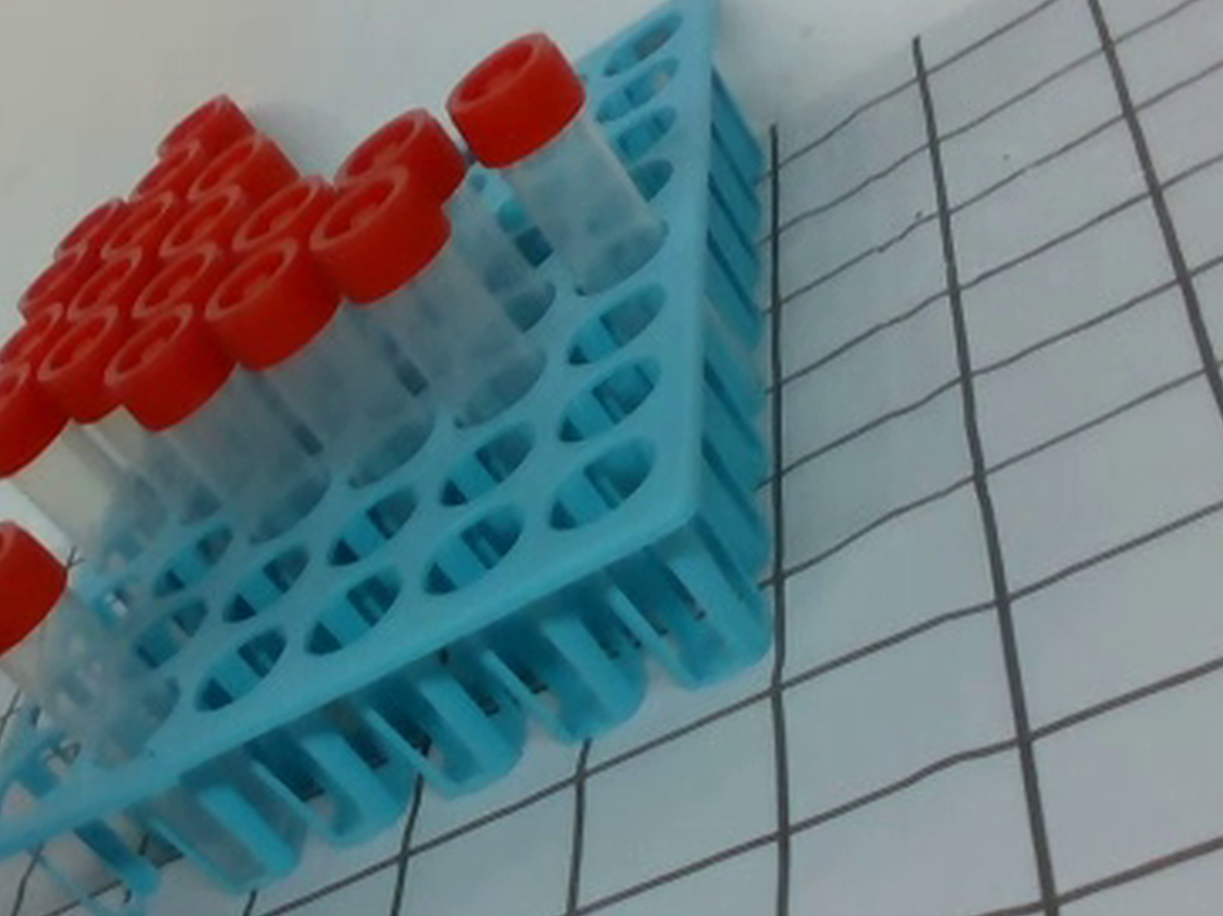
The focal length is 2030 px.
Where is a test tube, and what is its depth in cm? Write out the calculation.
Position in the image: (520, 119)
Edge pixels: (488, 62), (638, 261)
Span in pixels = sqrt((638 - 488)^2 + (261 - 62)^2) = 249 px
Actual span: about 5.6 cm
Distance = focal length * actual span / span in pixels = 2030 * 5.6 / 249 = 45.7 cm
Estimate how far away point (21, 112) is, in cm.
62.0
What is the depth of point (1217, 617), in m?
0.336
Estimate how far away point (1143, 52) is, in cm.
47.2
